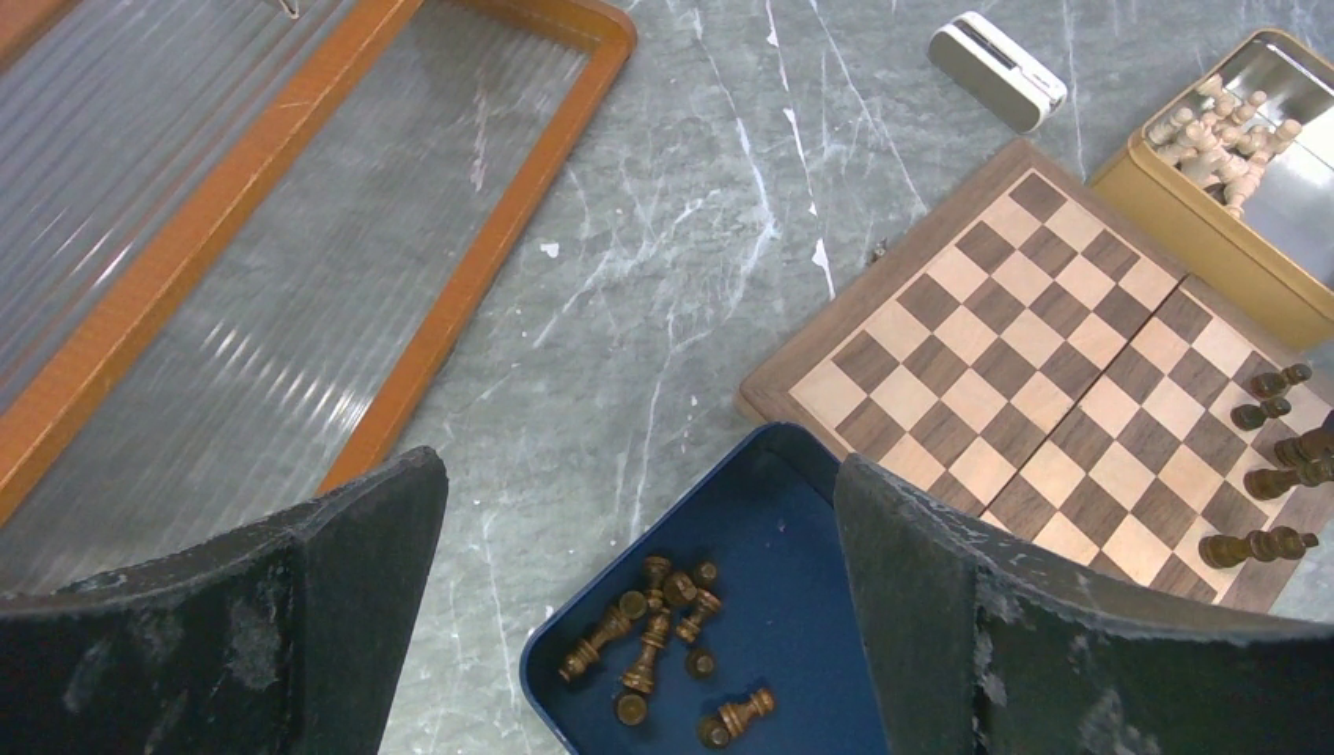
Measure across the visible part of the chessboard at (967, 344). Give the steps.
Physical span ≈ 14.3 cm
Edge pixels: (874, 263), (1058, 424)
Span in pixels = √((1058 − 874)² + (424 − 263)²) = 244 px
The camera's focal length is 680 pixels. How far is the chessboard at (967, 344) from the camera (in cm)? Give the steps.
Distance = focal length × physical span ÷ span in pixels = 680 × 14.3 ÷ 244 = 39.9 cm
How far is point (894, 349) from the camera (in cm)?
40.5
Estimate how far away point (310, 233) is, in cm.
42.5
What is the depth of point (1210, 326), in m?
0.430
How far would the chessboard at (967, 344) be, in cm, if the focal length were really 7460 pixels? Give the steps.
Distance = focal length × physical span ÷ span in pixels = 7460 × 14.3 ÷ 244 = 437.2 cm
